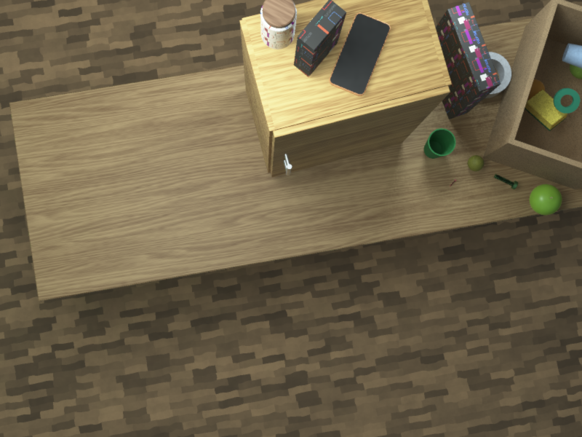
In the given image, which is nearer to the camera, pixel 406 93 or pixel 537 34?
pixel 406 93

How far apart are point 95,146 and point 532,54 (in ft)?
3.720

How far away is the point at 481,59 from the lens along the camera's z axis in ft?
6.096

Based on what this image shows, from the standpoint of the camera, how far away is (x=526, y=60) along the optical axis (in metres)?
2.033

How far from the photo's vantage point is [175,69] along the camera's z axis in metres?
2.779

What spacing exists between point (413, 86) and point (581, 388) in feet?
5.249

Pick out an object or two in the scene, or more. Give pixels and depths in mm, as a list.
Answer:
- phone [359,54]: 1577 mm
- jar [278,22]: 1444 mm

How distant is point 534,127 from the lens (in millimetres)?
2159

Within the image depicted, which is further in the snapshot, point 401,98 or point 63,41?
point 63,41

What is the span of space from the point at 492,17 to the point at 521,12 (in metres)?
0.106

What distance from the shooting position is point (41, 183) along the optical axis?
2.104m

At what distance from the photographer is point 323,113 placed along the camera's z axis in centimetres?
157.3

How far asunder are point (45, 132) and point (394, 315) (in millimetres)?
1291

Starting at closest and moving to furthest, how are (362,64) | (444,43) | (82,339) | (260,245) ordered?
(362,64) → (444,43) → (260,245) → (82,339)

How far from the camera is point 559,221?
9.117ft

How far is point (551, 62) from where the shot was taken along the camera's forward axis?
7.141 feet

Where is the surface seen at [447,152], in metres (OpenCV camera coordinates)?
(0.399, -0.168, 2.069)

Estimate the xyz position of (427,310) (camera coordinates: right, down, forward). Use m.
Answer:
(0.462, 0.311, 2.736)
